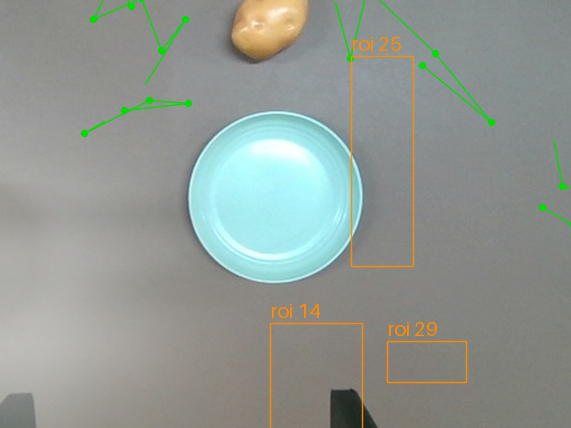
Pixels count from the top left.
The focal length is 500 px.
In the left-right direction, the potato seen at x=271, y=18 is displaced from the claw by 6.1 centimeters right.
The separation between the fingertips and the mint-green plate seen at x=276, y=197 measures 45.0 centimeters.
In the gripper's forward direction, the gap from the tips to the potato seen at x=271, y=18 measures 39.2 centimeters.
